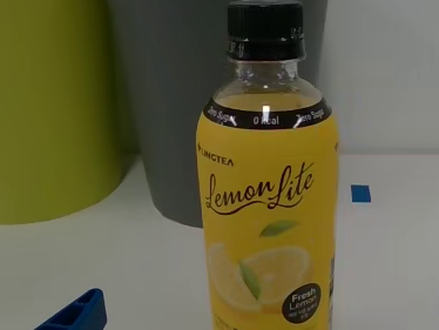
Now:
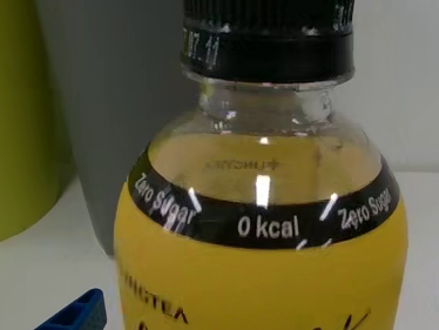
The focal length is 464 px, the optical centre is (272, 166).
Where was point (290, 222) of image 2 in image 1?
[275, 118]
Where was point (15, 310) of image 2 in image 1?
[101, 250]
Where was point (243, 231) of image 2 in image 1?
[255, 122]
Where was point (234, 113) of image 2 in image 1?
[251, 75]
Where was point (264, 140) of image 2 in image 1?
[265, 86]
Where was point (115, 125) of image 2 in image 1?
[172, 113]
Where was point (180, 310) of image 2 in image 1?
[229, 160]
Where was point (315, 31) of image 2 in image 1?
[283, 39]
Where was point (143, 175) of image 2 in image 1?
[211, 106]
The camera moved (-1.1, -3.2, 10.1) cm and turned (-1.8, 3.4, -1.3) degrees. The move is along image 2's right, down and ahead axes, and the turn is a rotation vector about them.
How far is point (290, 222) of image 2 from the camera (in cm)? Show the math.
In image 1: (275, 118)
Lens distortion: small
With the camera's turn undone = (275, 118) rotated by (1.8, -3.4, 1.3) degrees = (249, 103)
Parallax in y = 103 - 222 = -119 px
Pixels from centre = 103 - 166 = -63 px
Depth = (focal length * move down - pixels from centre * move ahead) / parallax = (464 * (-3.2) - (-63) * 10.1) / (-119) = (-1484.8 - (-636.3)) / (-119) = -848.5 / (-119) = 7.1 cm
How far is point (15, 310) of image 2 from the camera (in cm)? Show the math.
In image 1: (101, 250)
Lens distortion: small
With the camera's turn undone = (101, 250) rotated by (1.8, -3.4, 1.3) degrees = (68, 233)
Parallax in y = 233 - 310 = -77 px
Pixels from centre = 233 - 166 = 67 px
Depth = (focal length * move down - pixels from centre * move ahead) / parallax = (464 * (-3.2) - 67 * 10.1) / (-77) = (-1484.8 - 676.7) / (-77) = -2161.5 / (-77) = 28.1 cm
